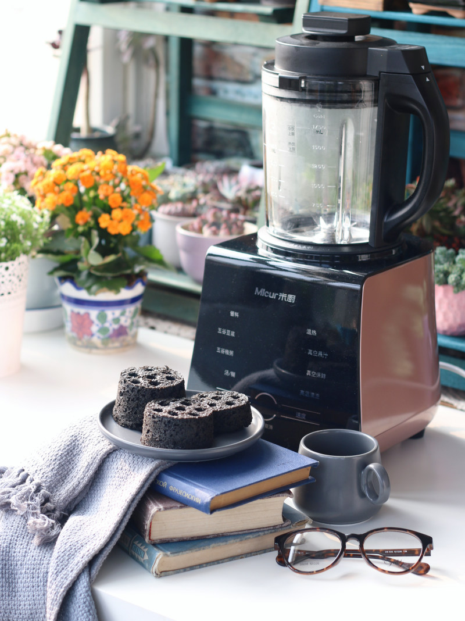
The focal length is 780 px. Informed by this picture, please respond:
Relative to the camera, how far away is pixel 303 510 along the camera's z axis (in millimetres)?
822

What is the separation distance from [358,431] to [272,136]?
0.39m

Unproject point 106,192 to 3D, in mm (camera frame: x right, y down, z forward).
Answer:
(-199, -185, 1229)

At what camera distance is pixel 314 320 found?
89 centimetres

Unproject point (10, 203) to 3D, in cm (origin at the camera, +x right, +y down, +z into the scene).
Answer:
(-33, -16, 118)

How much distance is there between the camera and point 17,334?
121 cm

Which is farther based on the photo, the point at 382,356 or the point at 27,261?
the point at 27,261

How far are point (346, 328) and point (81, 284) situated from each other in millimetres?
537

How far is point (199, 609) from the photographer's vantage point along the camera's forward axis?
685 mm

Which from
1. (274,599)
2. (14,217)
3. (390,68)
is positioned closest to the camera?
(274,599)

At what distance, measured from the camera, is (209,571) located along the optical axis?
2.43ft

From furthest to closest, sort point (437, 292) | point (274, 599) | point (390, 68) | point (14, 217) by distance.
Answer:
point (437, 292) > point (14, 217) > point (390, 68) > point (274, 599)

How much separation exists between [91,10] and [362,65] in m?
0.90

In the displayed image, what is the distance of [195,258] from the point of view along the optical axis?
154cm

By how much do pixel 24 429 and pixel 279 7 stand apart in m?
0.87

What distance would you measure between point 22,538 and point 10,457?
0.20m

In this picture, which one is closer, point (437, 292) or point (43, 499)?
point (43, 499)

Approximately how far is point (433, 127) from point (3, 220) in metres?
0.63

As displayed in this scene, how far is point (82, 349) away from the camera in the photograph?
1.31m

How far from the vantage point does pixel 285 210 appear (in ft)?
3.31

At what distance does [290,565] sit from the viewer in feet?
2.44

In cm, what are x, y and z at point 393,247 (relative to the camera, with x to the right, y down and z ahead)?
(19, -8, 94)

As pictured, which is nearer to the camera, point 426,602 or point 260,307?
point 426,602
